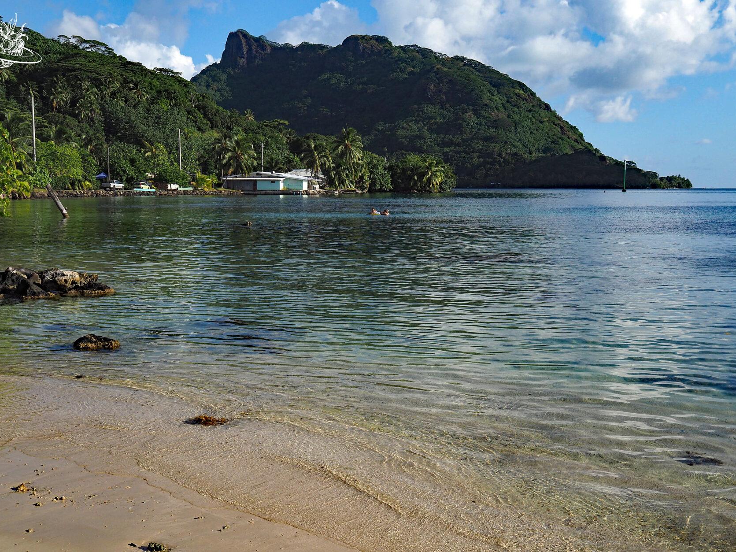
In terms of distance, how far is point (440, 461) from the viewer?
670cm

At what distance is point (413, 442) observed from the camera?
7.24 metres

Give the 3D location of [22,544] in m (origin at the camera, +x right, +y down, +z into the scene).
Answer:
(-2.38, 1.85, 4.63)

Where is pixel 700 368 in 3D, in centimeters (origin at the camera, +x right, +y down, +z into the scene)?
(530, 148, 1075)

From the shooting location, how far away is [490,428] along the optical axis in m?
7.73

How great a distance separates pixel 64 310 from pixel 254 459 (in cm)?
1132

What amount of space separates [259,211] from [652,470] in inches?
2574

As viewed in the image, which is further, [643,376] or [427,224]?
[427,224]

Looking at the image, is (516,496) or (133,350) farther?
(133,350)

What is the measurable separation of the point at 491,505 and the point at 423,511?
0.64m

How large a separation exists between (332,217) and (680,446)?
53538mm

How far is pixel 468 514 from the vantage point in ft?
18.2

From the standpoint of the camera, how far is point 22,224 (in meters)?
45.6

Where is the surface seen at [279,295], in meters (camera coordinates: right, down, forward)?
(-2.41, 0.54, 18.38)

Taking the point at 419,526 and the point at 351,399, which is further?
the point at 351,399

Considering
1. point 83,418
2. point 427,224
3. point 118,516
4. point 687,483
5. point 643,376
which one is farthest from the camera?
point 427,224

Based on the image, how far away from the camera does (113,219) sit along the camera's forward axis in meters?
52.2

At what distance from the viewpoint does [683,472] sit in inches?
259

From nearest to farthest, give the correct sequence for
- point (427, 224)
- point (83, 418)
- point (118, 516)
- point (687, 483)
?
1. point (118, 516)
2. point (687, 483)
3. point (83, 418)
4. point (427, 224)

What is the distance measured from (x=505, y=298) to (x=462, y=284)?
2855 millimetres

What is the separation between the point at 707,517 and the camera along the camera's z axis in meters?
5.65

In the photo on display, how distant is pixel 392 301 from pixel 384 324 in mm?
3107

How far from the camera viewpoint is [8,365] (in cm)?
1066
